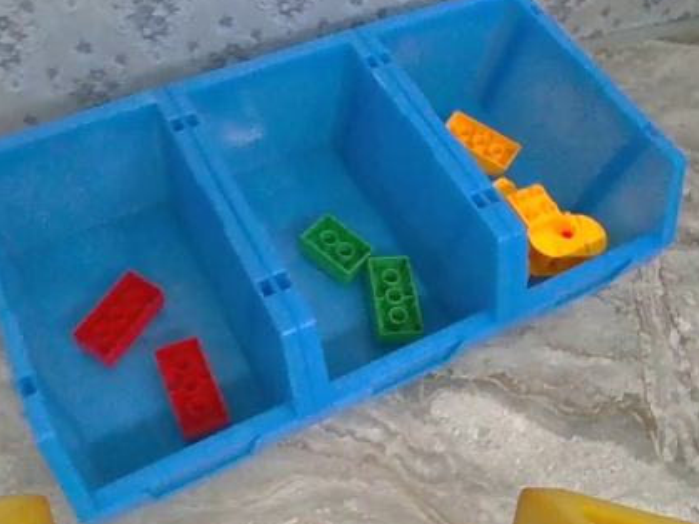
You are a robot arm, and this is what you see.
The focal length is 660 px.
Operator: For reaching the blue tray at (191, 182), does the red lego at (132, 302) go up or down in the picture?
Robot: up
Operator: Compared with 20 millimeters, is the red lego at (132, 302) narrower?
Robot: no
Operator: Is the green brick at (332, 244) too broad to fit between fingers with a 70 millimeters opening?
Robot: no
Operator: The red lego at (132, 302) is fixed in place; which horizontal direction should the green brick at (332, 244) be shifted to reach it?
Robot: left
Operator: Which horizontal direction in the frame leads the blue tray at (191, 182) to the green brick at (332, 244)?
Robot: right
